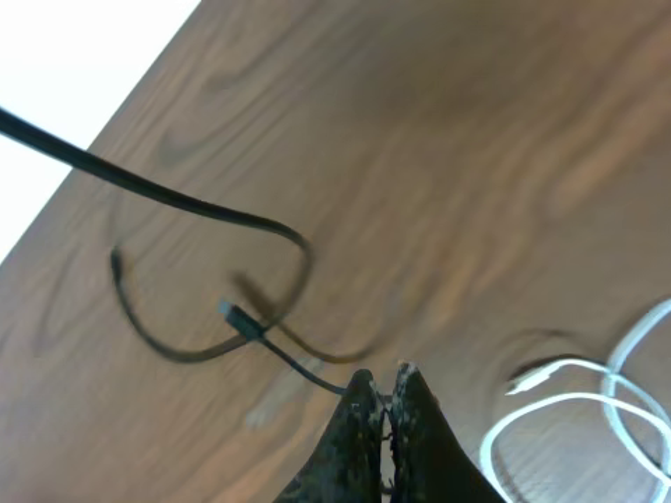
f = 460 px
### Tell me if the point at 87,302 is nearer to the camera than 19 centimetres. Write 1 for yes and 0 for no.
0

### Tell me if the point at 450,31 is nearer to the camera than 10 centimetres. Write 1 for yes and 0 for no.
0

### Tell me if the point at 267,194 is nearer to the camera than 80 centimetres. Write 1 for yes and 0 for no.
1

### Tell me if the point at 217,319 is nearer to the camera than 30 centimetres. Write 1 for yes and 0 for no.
0

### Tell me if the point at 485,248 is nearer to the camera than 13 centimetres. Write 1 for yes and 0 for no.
0

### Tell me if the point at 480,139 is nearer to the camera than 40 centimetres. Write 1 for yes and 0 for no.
1

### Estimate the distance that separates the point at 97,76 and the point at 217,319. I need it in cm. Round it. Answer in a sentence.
Measured in 3D, the distance from the point at 97,76 to the point at 217,319 is 24 centimetres.

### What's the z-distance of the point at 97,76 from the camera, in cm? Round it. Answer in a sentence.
The camera is separated from the point at 97,76 by 41 centimetres.

